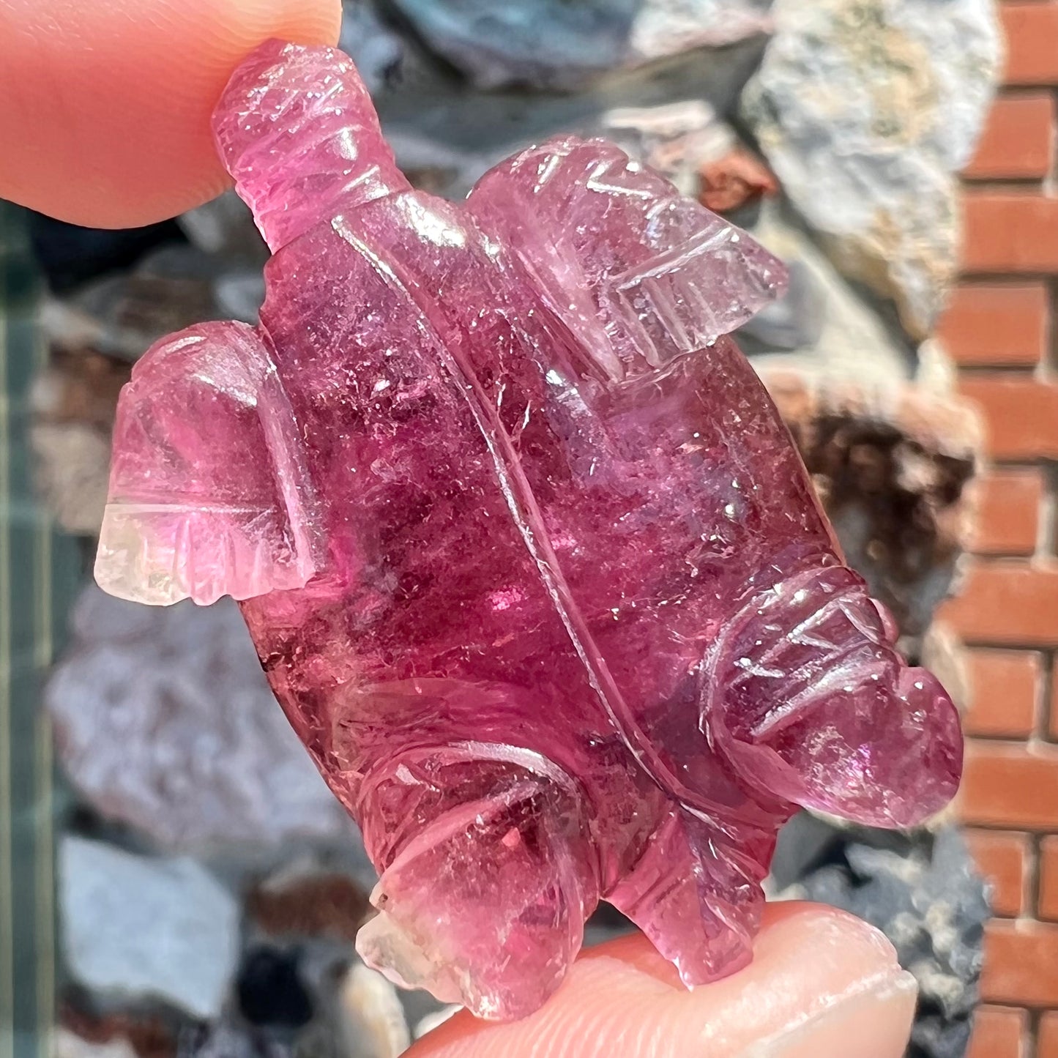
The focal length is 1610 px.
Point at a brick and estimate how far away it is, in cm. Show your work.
Position in the image: (996, 325)
Endpoints: (937, 332), (1046, 318)
Apparent span = √((1046 − 937)² + (332 − 318)²) = 110 px
Actual span ≈ 9.0 cm
Depth = focal length × actual span / apparent span = 1610 × 9.0 / 110 = 131.7 cm
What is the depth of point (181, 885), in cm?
138.5
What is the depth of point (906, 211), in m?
1.246
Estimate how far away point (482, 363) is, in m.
0.873
